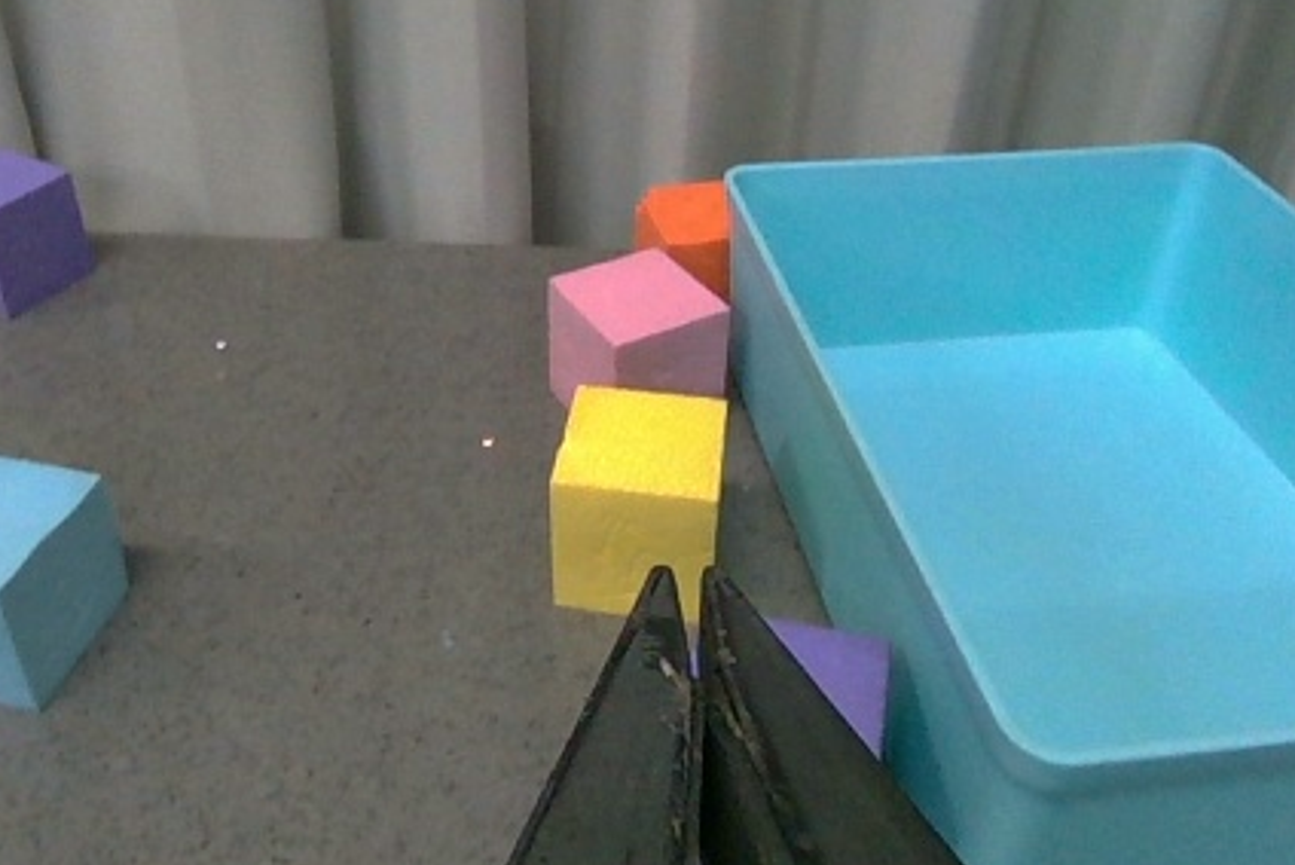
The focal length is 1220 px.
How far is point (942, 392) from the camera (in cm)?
57.4
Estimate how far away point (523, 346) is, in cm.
61.1
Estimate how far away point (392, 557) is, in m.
0.482
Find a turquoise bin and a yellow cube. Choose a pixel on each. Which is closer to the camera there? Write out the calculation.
Turquoise bin: pixel (1168, 493), depth ≈ 51.1 cm
Yellow cube: pixel (636, 472), depth ≈ 42.2 cm
Depths: 42.2 < 51.1
Answer: yellow cube
